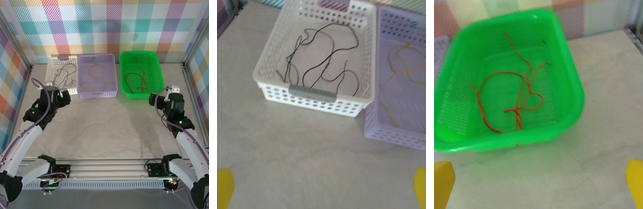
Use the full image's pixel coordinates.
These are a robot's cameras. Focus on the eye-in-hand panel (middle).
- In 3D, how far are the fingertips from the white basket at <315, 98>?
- About 21.7 cm
